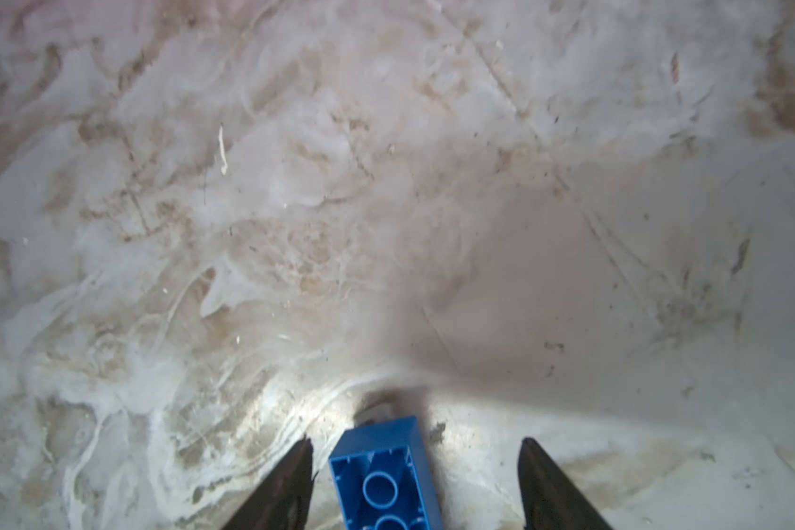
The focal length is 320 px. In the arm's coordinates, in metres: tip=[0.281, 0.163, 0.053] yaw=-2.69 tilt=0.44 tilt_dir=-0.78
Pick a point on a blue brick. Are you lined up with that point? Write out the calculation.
Blue brick: at (386, 490)
Going straight down, the gripper lands at: (426, 399)
Offset right in the image: about -0.014 m
Offset up in the image: about -0.026 m
Image right, in the arm's axes = (cos(yaw), sin(yaw)) = (cos(-2.69), sin(-2.69)) = (-0.900, -0.436)
Image up, in the arm's axes = (-sin(yaw), cos(yaw)) = (0.436, -0.900)
Move = offset right * image right + offset up * image up = -0.014 * (-0.900, -0.436) + (-0.026) * (0.436, -0.900) = (0.001, 0.030) m
Target = tip + move = (0.281, 0.163) + (0.001, 0.030) = (0.282, 0.193) m
Length of the move = sqrt(0.001^2 + 0.030^2) = 0.030 m
Lined up (within 0.02 m)? 0.030 >= 0.02, so no
